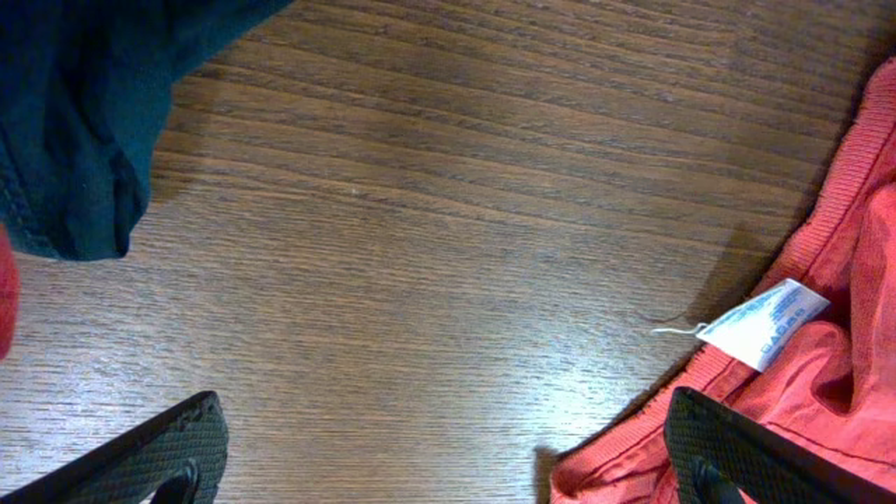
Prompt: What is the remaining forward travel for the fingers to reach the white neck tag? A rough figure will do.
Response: 6 centimetres

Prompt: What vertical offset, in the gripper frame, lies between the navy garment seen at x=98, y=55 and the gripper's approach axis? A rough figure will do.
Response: 7 centimetres up

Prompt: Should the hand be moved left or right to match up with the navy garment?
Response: left

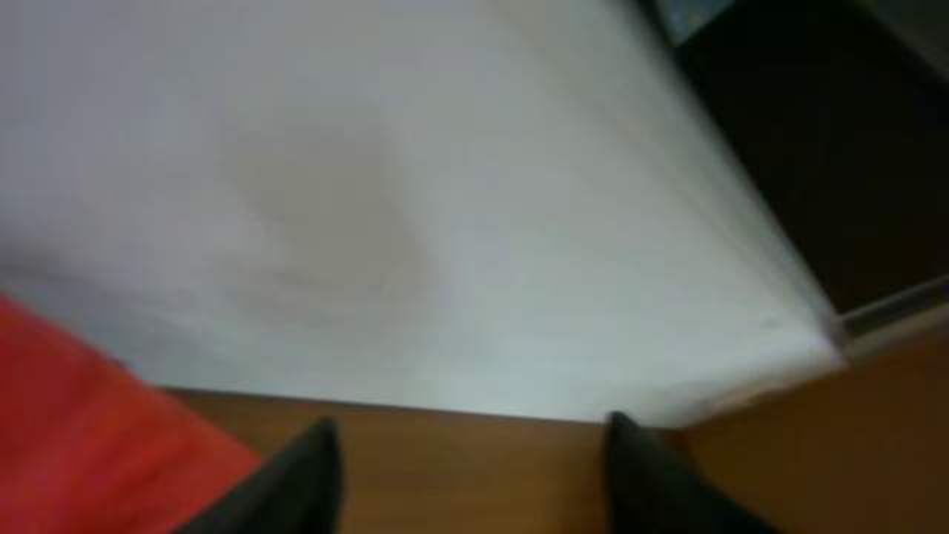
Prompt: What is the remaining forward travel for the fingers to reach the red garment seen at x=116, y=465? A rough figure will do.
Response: 7 centimetres

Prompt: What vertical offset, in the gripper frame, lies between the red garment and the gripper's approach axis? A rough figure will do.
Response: 9 centimetres down

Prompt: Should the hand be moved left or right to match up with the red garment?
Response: left

